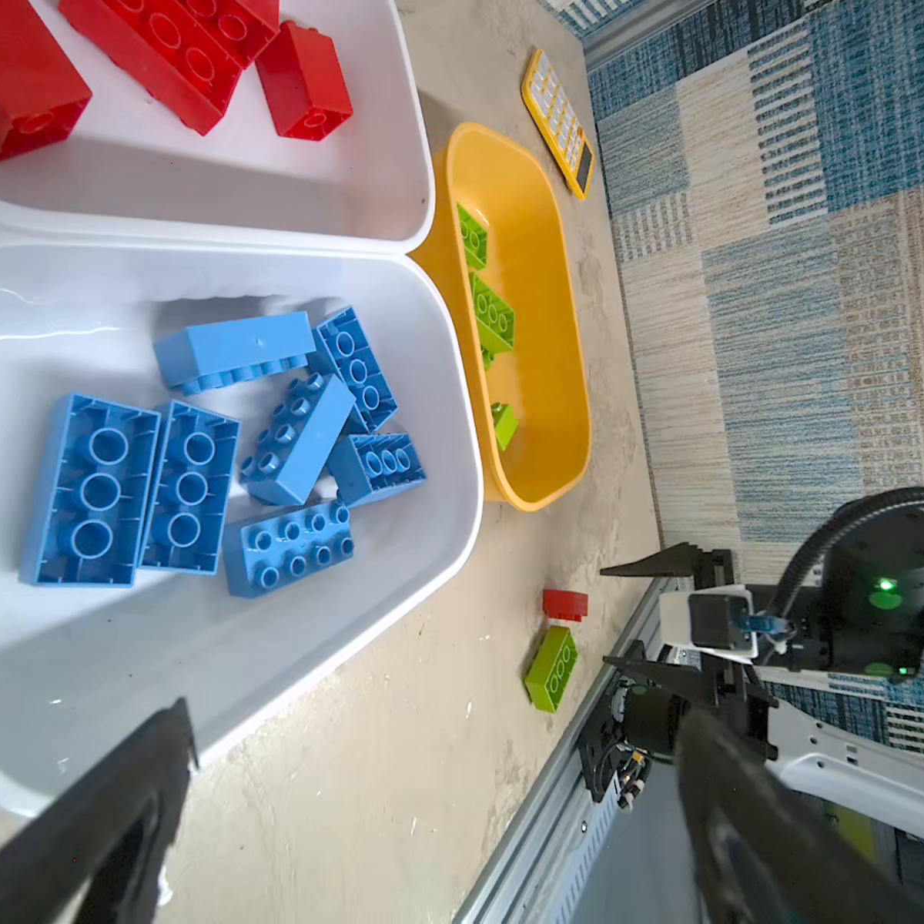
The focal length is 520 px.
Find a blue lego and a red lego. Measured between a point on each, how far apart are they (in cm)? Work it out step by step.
Blue lego: at (82, 550), depth ≈ 18.7 cm
Red lego: at (297, 65), depth ≈ 26.7 cm
Difference across the image ≈ 22.7 cm
Depth difference = 26.7 - 18.7 = 8.0 cm
Distance = sqrt(difference across the image^2 + depth difference^2) = sqrt(22.7^2 + 8.0^2) = 24.1 cm
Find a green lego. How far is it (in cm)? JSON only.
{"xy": [549, 675], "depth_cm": 44.0}
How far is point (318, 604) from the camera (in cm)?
26.0
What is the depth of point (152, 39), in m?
0.216
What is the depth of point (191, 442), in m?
0.224
